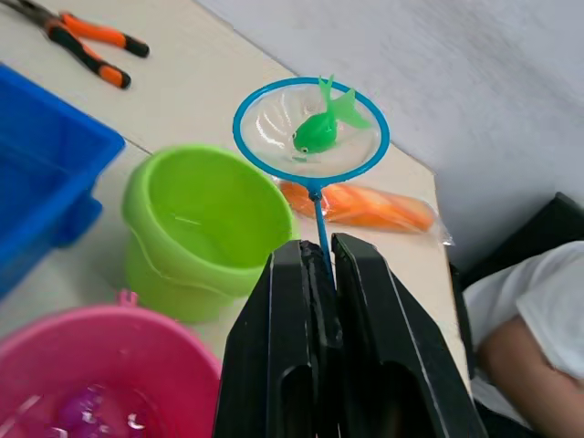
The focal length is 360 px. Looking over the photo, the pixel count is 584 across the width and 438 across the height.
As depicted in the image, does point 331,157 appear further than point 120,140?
No

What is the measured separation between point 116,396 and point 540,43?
28.22 inches

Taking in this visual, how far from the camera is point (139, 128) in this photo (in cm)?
36.5

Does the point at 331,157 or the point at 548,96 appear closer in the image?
the point at 331,157

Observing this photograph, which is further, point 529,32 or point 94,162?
point 529,32

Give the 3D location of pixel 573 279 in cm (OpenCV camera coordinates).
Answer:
(45.9, 10.1, 57.4)

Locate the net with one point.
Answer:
[310, 127]

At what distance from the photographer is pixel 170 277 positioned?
0.21m

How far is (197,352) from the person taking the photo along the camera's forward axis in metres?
0.17

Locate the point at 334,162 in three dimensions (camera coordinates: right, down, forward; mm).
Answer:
(20, -26, 168)

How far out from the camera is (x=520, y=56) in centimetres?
57.3

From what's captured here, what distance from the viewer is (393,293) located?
0.07 metres

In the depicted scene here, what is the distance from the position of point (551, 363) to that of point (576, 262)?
0.18 m

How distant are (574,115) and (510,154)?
0.12m

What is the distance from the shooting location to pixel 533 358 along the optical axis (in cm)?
56.5

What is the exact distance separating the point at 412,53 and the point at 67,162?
553mm

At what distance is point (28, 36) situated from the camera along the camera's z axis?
14.18 inches

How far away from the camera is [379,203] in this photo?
45.4cm
